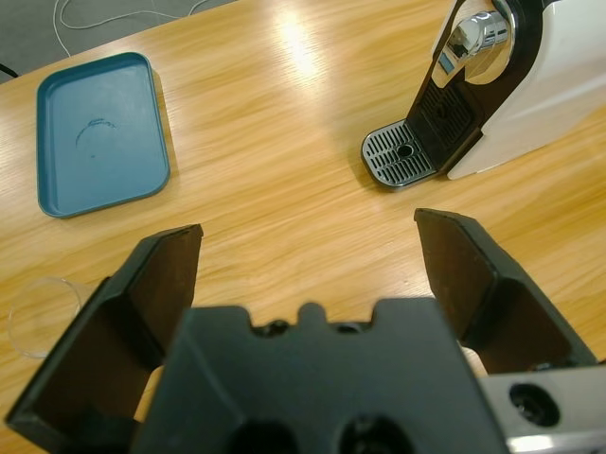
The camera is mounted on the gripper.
<question>Let me check the distance from the drip tray located at column 394, row 156 to the blue tray located at column 101, row 147. [inches] Round it. Leave out the unit.</question>
<answer>15</answer>
<question>Would you mind estimating how wide the drip tray located at column 394, row 156 is? [inches] Round it. Leave out the unit.</question>
<answer>3</answer>
<question>I'm about to grab the blue tray located at column 101, row 147. How wide is it? [inches] Round it. Leave out the unit.</question>
<answer>7</answer>
<question>i need the depth for the drip tray located at column 394, row 156
[inches] Round it. Leave out the unit.</question>
<answer>14</answer>
